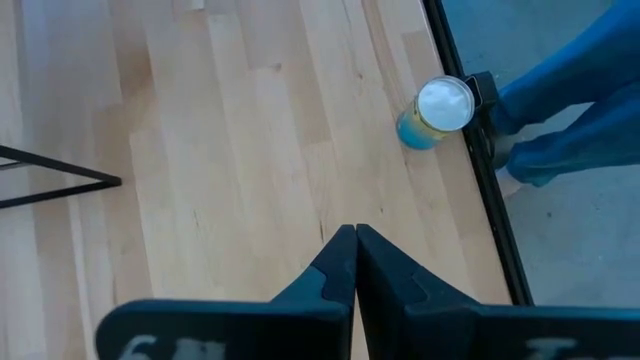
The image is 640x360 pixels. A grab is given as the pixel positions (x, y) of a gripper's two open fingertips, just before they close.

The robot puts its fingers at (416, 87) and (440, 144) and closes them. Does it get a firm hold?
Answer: Yes

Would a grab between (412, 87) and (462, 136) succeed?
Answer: Yes

